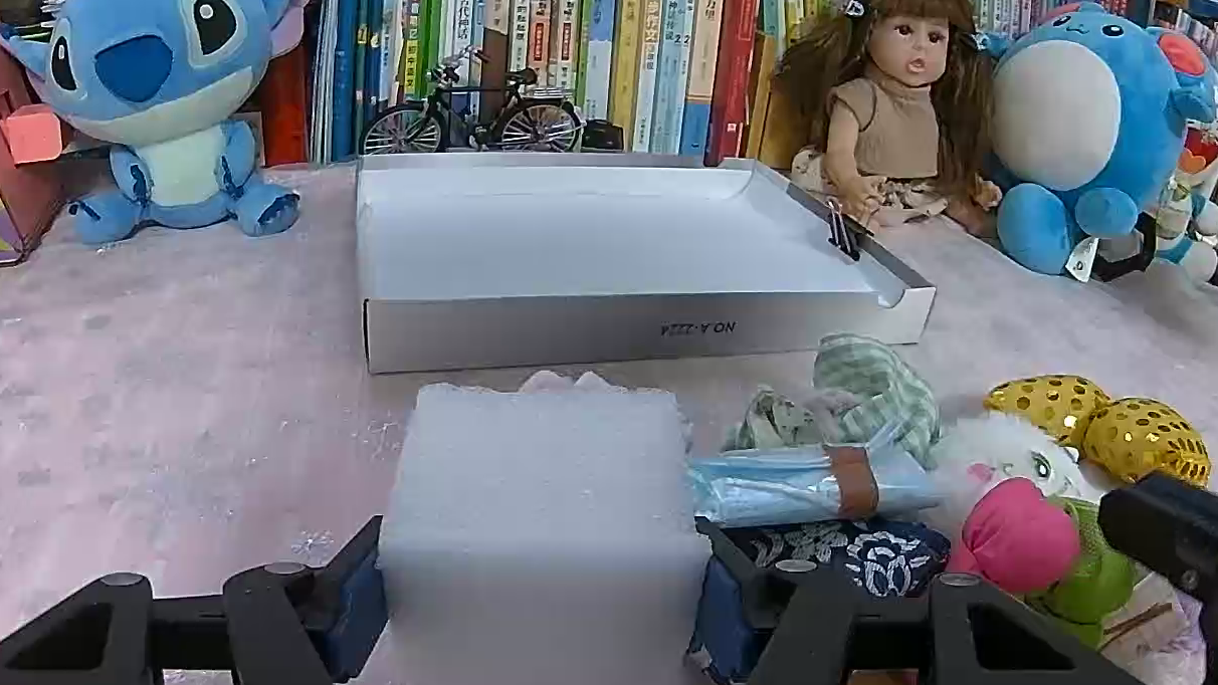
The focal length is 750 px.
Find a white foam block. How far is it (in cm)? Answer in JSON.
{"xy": [546, 554], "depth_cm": 11.6}
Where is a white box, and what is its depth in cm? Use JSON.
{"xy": [489, 260], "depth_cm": 42.7}
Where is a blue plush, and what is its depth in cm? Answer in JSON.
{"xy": [166, 38], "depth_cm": 35.2}
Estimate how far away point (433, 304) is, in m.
0.31
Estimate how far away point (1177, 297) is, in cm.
50.6
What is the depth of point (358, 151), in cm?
55.4
